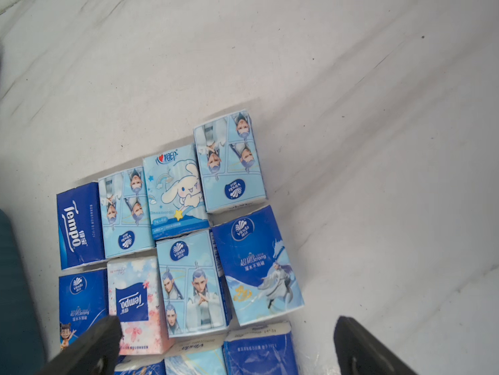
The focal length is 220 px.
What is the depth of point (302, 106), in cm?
20.8
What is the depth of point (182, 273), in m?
0.186
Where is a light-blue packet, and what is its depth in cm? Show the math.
Position in the image: (127, 238)
Edges: (118, 172), (130, 253)
Apparent size = √((130 − 118)² + (253 − 172)²) = 82 px
Actual size ≈ 7.3 cm
Depth = focal length × actual size / apparent size = 220 × 7.3 / 82 = 19.6 cm
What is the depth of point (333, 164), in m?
0.194
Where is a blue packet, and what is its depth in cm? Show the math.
Position in the image: (226, 147)
Edges: (219, 117), (237, 207)
Apparent size = √((237 − 219)² + (207 − 117)²) = 92 px
Actual size ≈ 7.5 cm
Depth = focal length × actual size / apparent size = 220 × 7.5 / 92 = 17.9 cm
